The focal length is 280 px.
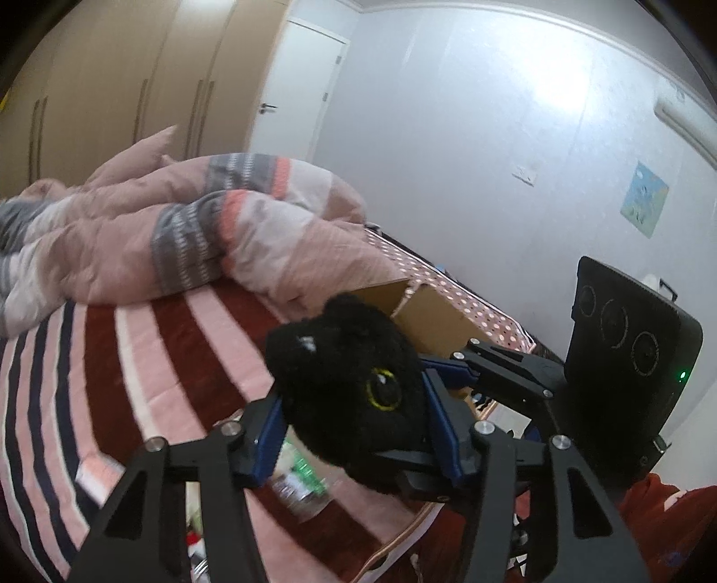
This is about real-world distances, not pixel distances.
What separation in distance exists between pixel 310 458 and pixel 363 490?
0.255ft

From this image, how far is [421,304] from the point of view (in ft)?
1.226

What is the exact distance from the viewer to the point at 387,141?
2.156m

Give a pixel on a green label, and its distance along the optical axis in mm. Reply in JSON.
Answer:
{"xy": [300, 485], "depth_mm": 254}

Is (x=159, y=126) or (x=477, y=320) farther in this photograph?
(x=159, y=126)

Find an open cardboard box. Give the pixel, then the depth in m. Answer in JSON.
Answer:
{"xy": [430, 323], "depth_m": 0.362}

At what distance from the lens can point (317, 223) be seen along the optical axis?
18.87 inches

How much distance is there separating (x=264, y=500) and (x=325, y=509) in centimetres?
7.0

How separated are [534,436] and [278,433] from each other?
16.1 cm

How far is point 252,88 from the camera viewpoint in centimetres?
146.3

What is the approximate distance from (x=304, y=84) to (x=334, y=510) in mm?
3167

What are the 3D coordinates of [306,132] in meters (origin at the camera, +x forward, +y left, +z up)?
(2.567, 0.564, 1.888)

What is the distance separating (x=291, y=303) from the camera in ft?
1.754

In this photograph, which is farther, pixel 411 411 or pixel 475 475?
pixel 411 411

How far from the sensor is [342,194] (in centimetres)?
78.1

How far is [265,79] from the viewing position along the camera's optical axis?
1.484 m

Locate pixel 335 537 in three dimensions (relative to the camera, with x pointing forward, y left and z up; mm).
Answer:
(223, 25, -262)

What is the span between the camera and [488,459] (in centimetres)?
6.0

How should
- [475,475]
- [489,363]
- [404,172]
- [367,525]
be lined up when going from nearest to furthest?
[475,475], [489,363], [367,525], [404,172]
